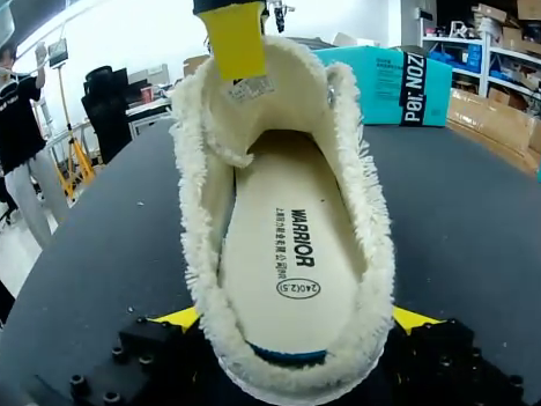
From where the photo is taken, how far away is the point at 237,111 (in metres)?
0.131

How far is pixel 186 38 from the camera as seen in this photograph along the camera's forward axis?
2.518 m

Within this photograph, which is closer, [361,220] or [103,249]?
[361,220]

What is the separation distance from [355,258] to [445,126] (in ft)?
1.755

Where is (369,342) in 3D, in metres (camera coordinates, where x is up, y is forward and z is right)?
(-0.037, 0.053, 0.026)

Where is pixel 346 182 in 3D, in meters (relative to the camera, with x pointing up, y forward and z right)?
(0.008, 0.090, 0.029)

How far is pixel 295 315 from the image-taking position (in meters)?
0.073

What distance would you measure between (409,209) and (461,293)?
8.9 centimetres

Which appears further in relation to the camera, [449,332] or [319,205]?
[319,205]

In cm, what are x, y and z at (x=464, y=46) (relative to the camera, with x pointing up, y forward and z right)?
(195.7, 175.4, 224.2)

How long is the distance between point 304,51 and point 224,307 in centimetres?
11.4

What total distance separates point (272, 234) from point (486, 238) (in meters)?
0.176

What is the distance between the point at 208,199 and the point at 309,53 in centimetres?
8.3

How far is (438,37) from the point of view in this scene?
208.3 centimetres

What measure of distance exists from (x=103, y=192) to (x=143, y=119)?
1194 mm

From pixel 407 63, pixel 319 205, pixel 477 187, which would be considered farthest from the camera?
pixel 407 63

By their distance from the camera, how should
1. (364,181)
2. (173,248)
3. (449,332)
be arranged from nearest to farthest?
(449,332) < (364,181) < (173,248)

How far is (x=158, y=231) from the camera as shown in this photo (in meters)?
0.180

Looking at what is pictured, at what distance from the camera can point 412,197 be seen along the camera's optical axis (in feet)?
0.640

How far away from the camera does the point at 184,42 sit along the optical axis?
8.320ft

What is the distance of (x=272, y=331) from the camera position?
0.220ft

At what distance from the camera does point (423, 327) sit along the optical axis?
0.062 metres

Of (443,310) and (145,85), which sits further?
(145,85)
